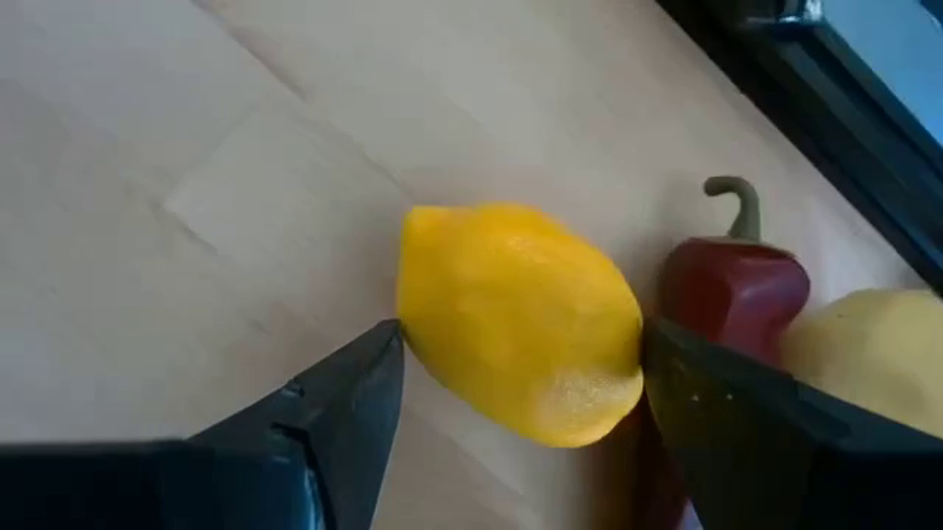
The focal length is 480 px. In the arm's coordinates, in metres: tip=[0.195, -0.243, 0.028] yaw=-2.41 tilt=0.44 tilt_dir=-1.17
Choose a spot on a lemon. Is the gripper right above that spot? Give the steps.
Lemon: pixel (519, 320)
Spot straight below the gripper: (518, 346)
Gap right in the image ~ -0.002 m
Gap up in the image ~ 0.006 m
Image right, in the arm's axes = (cos(yaw), sin(yaw)) = (cos(-2.41), sin(-2.41)) = (-0.744, -0.668)
Image up, in the arm's axes = (-sin(yaw), cos(yaw)) = (0.668, -0.744)
Move = gap right * image right + gap up * image up = -0.002 * (-0.744, -0.668) + 0.006 * (0.668, -0.744) = (0.005, -0.003) m
Target = tip + move = (0.195, -0.243) + (0.005, -0.003) = (0.200, -0.246) m
Length of the move = sqrt(0.005**2 + (-0.003)**2) = 0.006 m
Lined up (within 0.02 m)? 0.006 < 0.02, so yes
